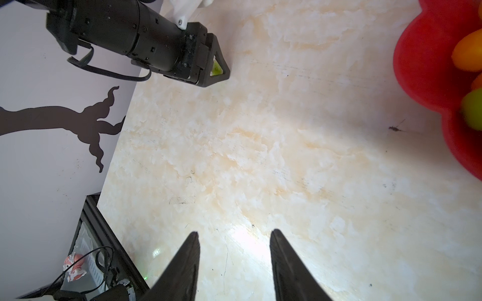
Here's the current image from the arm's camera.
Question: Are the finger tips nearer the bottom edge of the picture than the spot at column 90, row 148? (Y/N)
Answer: Y.

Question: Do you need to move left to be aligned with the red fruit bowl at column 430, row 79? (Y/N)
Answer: N.

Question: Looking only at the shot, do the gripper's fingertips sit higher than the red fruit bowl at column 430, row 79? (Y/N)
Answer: N.

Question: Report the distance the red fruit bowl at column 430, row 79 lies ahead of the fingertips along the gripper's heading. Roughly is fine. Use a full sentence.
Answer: Only counting the approach direction, the red fruit bowl at column 430, row 79 is forward of the fingertip plane by 10 centimeters.

